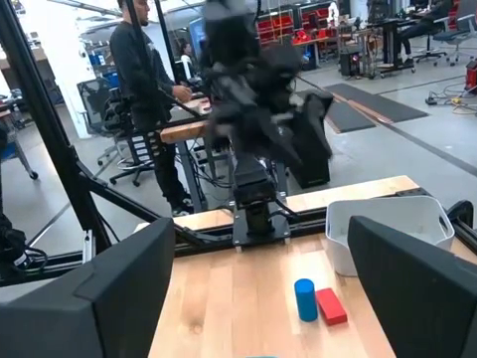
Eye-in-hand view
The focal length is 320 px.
Judging by the camera image, is 'the gripper is not to the right of the red block @ (331, 307)' true or false?
true

From the middle of the image, which direction, left or right, should a sideways sweep go so that it meets the red block @ (331, 307) on its way to the border?
right

